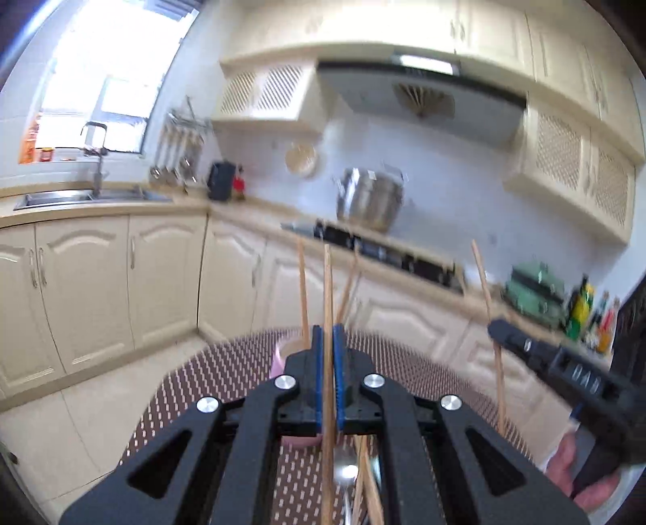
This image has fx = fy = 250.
**checking depth order, the spot at <360, 132> or the spot at <363, 85> nearer the camera?**
spot at <363, 85>

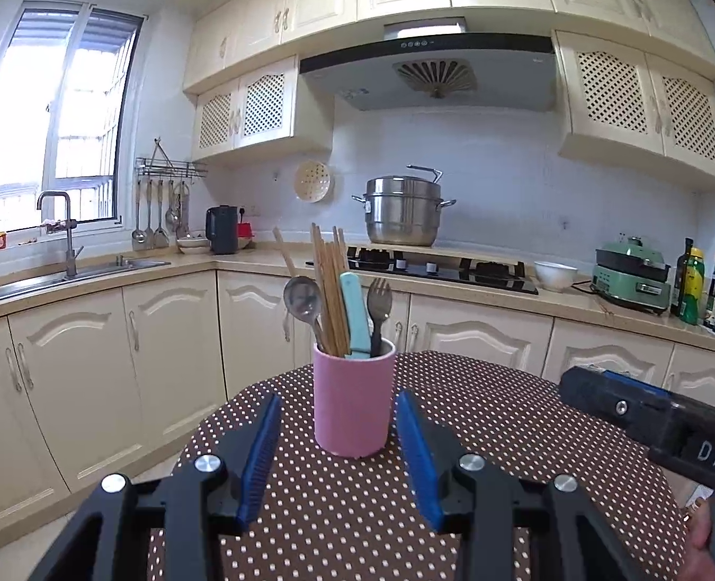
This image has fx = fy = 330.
**checking depth order, the spot at <452, 114> or the spot at <265, 171> nearer the camera?**
spot at <452, 114>

